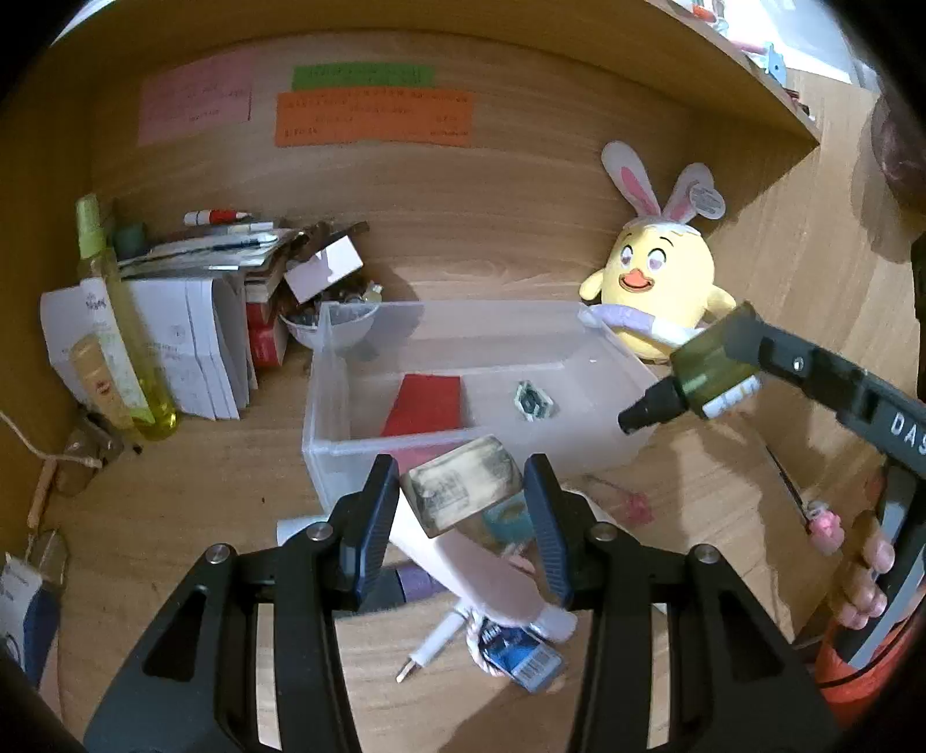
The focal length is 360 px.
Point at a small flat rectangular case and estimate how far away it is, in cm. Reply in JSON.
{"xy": [462, 492], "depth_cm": 11.4}
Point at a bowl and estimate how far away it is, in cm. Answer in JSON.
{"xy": [341, 331], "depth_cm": 30.6}
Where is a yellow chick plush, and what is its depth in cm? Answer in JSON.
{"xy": [659, 273], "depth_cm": 34.5}
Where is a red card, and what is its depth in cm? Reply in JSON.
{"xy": [426, 404], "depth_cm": 29.2}
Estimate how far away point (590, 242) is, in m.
0.44
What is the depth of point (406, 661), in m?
0.15
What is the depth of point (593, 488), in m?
0.26
